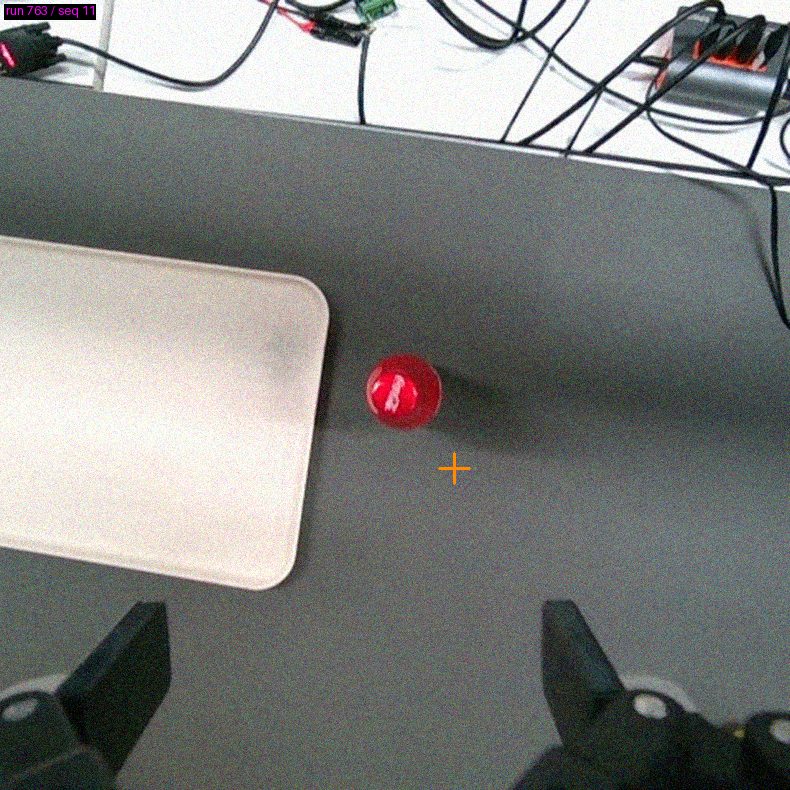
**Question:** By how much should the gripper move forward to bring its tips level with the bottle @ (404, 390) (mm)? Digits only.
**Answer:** 206

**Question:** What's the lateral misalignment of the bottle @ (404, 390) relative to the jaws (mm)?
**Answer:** 18 to the right

